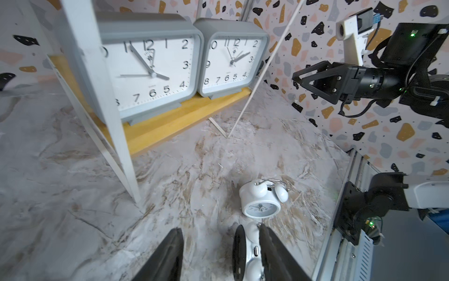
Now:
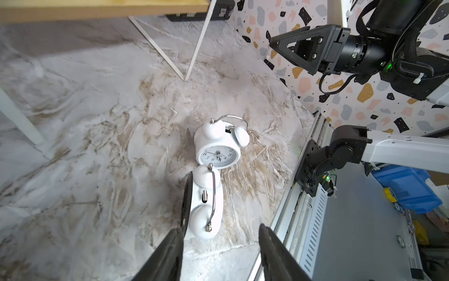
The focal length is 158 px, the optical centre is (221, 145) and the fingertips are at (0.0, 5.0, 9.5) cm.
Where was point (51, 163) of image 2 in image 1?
[144, 216]
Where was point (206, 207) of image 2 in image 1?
[258, 260]
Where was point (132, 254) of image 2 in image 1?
out of view
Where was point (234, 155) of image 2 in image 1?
[274, 208]
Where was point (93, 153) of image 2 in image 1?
[168, 207]
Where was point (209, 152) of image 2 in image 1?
[253, 205]
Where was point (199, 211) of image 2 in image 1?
[253, 264]
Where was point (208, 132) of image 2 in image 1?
[254, 192]
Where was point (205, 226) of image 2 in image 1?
[259, 278]
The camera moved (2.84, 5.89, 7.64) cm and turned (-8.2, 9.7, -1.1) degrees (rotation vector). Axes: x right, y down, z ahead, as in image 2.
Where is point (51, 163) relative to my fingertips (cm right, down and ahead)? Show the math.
Match in image 1: (144, 216)
Lens distortion: small
Corrected for the turn = (144, 216) rotated by (8.2, -9.7, 1.1) degrees = (112, 194)
Shift in x = 112 - 51 = 61 px
Pixels from centre = 112 - 221 = -109 px
Depth = (focal length · move right - pixels from centre · move ahead) / shift = (158 · 2.84 - (-109) · 7.64) / 61 = (448.72 - (-832.76)) / 61 = 1281.48 / 61 = 21.0 cm
Right of the camera ≈ -22.8 cm
Down from the camera ≈ 2.1 cm
Offset = (right, down, depth) - fingertips = (-22.8, 2.1, 21.0) - (0.0, 5.0, 9.5) = (-22.8, -2.9, 11.5) cm
Between the fingers? no
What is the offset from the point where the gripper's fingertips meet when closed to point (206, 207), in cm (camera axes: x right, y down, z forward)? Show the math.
Match in image 1: (258, 260)
Lens distortion: small
Corrected for the turn = (258, 260) rotated by (8.2, -9.7, 1.1) degrees = (227, 227)
Shift in x = 227 - 206 = 21 px
Pixels from centre = 227 - 221 = 6 px
Depth = (focal length · move right - pixels from centre · move ahead) / shift = (158 · 2.84 - 6 · 7.64) / 21 = (448.72 - 45.84) / 21 = 402.88 / 21 = 19.2 cm
Right of the camera ≈ -1.8 cm
Down from the camera ≈ 7.0 cm
Offset = (right, down, depth) - fingertips = (-1.8, 7.0, 19.2) - (0.0, 5.0, 9.5) = (-1.8, 2.0, 9.7) cm
Between the fingers? no
